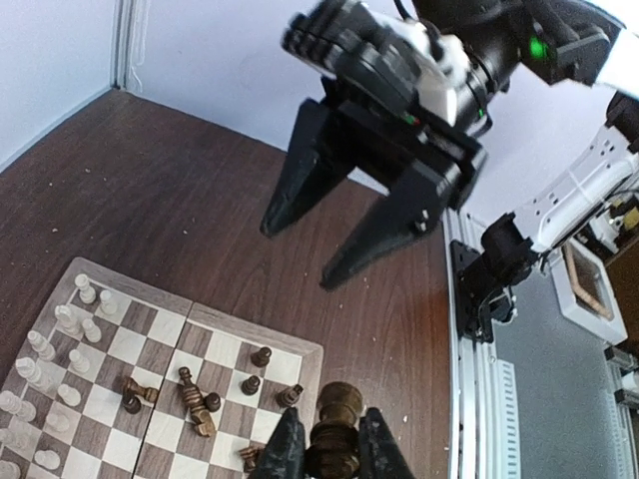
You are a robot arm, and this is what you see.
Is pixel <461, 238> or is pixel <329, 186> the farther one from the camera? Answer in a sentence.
Pixel <461, 238> is farther.
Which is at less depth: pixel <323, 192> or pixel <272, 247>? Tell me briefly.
Pixel <323, 192>, I think.
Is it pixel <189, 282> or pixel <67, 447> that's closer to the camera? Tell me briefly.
Closer: pixel <67, 447>
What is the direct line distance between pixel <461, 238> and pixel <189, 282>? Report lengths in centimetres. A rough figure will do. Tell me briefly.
Around 49 centimeters.
